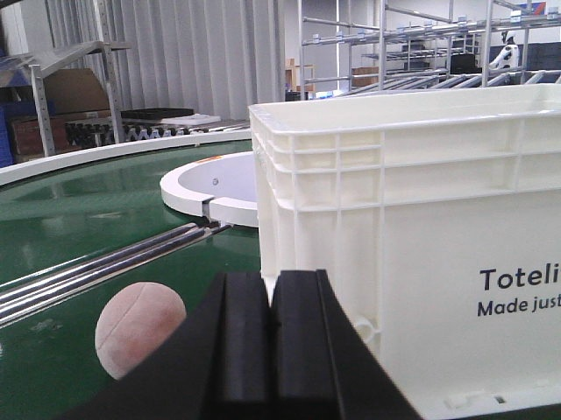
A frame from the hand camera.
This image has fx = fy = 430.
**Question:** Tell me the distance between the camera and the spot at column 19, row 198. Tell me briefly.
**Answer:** Around 106.6 cm.

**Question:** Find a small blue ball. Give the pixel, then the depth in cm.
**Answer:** I can't answer that: there isn't a small blue ball in the photo.

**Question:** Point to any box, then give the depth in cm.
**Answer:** column 412, row 227, 28.6 cm

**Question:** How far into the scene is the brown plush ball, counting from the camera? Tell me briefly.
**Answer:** It's about 37.3 cm away.

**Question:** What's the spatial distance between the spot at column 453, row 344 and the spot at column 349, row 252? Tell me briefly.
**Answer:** Just about 11.1 cm.

